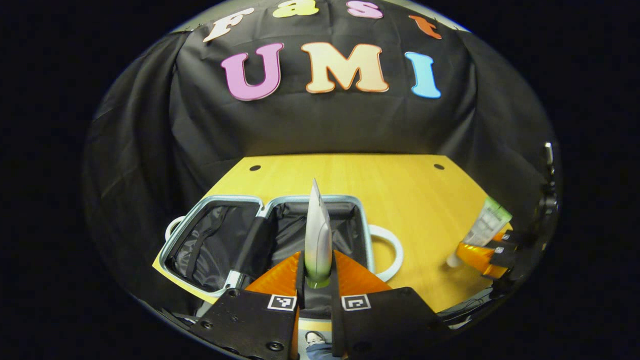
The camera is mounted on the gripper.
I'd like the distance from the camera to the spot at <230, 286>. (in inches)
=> 6.7 inches.
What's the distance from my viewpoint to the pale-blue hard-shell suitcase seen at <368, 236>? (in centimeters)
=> 26.1 centimeters.
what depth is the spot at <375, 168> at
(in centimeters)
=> 62.8 centimeters.
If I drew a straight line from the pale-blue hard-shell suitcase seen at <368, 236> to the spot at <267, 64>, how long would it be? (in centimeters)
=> 74.4 centimeters.
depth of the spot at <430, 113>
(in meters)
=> 0.570 meters.
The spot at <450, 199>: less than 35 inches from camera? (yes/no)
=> Yes.
